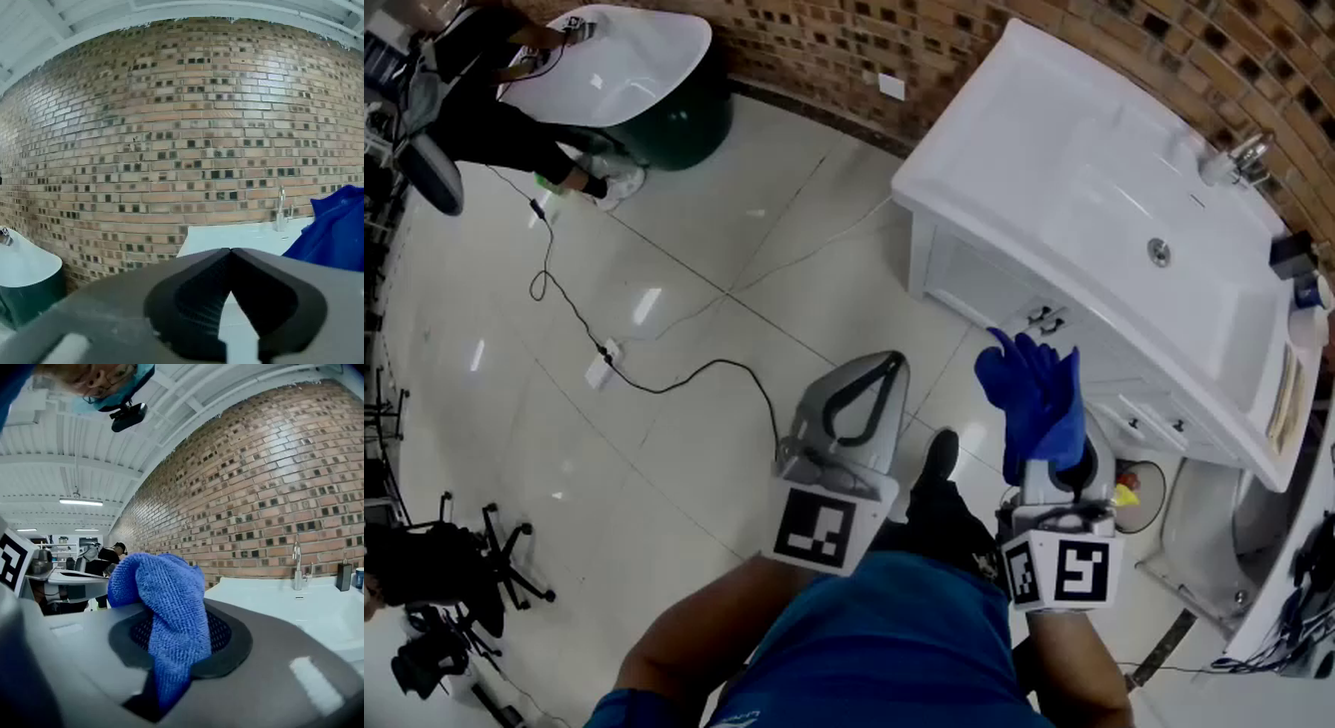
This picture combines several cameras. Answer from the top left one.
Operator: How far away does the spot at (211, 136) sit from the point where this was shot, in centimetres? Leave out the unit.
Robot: 80.6
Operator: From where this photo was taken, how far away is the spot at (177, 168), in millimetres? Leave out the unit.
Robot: 848
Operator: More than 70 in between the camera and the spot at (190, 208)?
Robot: no
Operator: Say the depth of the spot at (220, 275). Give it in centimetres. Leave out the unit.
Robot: 8.8
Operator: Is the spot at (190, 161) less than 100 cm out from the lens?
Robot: yes
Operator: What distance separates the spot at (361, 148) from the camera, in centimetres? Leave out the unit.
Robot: 56.0
